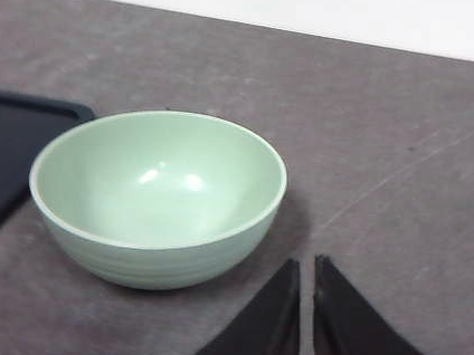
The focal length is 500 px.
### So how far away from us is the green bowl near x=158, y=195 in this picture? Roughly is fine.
0.35 meters, roughly.

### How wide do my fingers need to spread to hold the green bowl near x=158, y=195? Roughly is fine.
Around 0.12 meters, I'd say.

